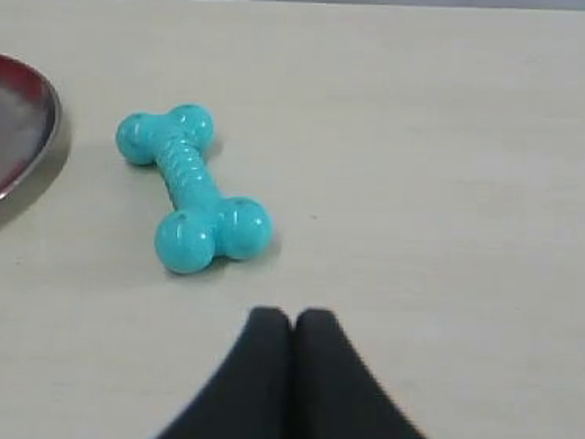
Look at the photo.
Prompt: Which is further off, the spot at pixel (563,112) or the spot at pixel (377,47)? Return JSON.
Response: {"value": "spot at pixel (377,47)"}

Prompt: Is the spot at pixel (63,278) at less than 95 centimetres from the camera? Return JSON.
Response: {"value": true}

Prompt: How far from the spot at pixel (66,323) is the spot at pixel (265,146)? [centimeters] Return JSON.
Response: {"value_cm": 17.4}

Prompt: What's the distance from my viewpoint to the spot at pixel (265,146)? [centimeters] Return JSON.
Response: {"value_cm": 48.1}

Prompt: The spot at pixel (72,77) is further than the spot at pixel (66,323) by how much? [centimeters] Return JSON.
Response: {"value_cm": 19.2}

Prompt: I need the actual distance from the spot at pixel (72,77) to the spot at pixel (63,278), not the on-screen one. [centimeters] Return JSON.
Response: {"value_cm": 21.9}

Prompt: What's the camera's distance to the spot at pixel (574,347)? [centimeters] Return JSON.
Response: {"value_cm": 35.2}

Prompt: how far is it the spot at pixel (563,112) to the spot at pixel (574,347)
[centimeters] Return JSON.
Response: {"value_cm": 21.2}

